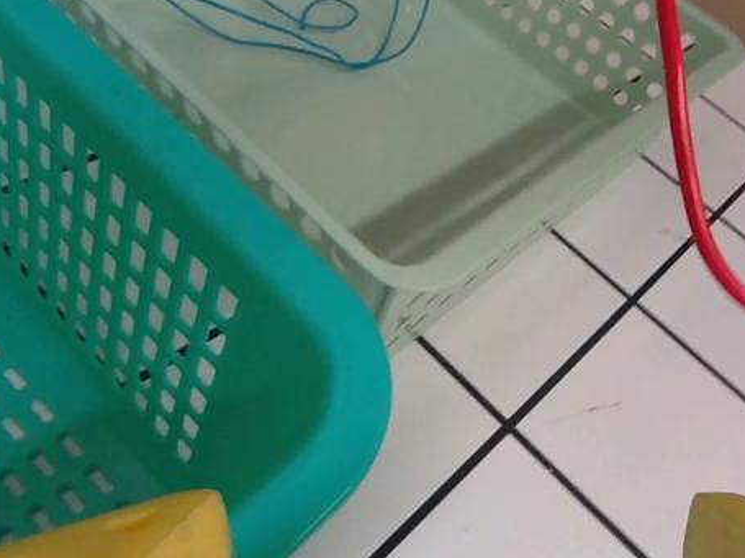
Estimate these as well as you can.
Question: Would getting the teal basket near (141,341) to the pale green basket near (421,167) involve moving it closer to the camera or farther from the camera?
1: farther
2: closer
Answer: 1: farther

Question: To get to the teal basket near (141,341), what vertical direction in the photo does the pale green basket near (421,167) need to move in?
1: up
2: down
Answer: 2: down

Question: In this view, is the teal basket near (141,341) located to the right of the fingertips?
1: Yes
2: No
Answer: 2: No

Question: Is the gripper currently left of the pale green basket near (421,167)?
1: Yes
2: No
Answer: 2: No

